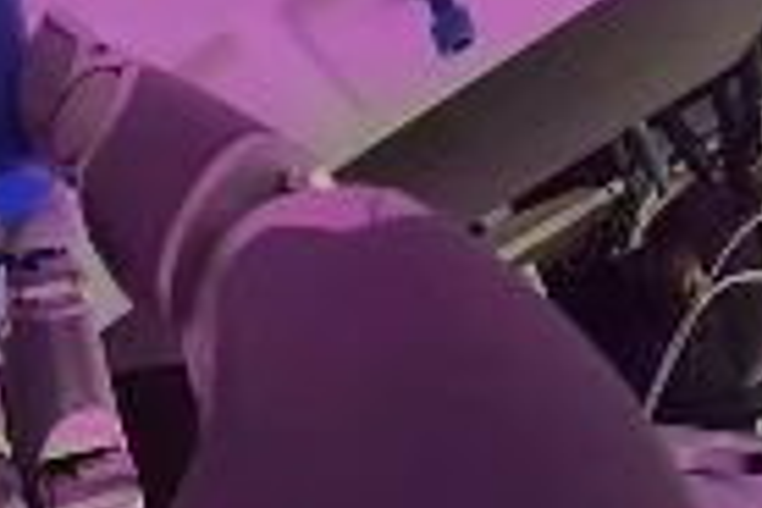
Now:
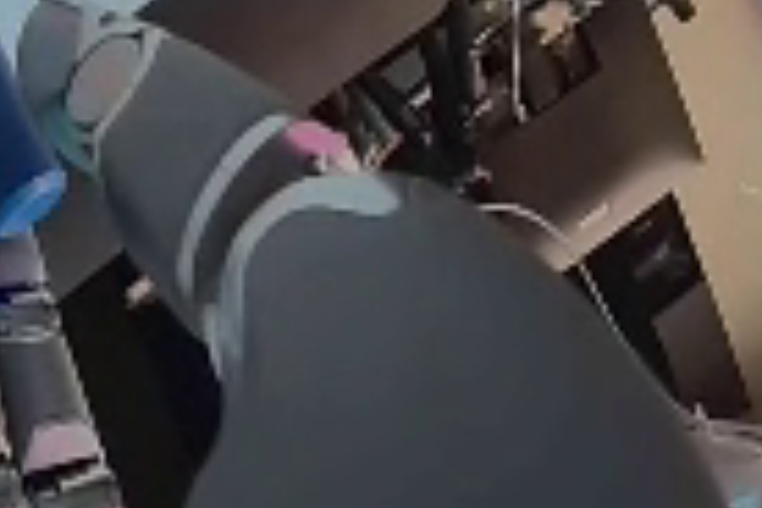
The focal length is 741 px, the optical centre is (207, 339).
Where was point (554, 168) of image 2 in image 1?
out of view
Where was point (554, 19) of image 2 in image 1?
out of view
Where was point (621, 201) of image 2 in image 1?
out of view
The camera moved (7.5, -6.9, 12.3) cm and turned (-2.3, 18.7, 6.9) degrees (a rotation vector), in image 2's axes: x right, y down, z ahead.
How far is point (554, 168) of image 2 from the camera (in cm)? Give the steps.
Same point in image 1: out of view, so can't triangulate
Estimated depth ≈ 143.8 cm
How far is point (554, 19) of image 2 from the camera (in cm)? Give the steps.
Same point in image 1: out of view, so can't triangulate
Estimated depth ≈ 141.3 cm
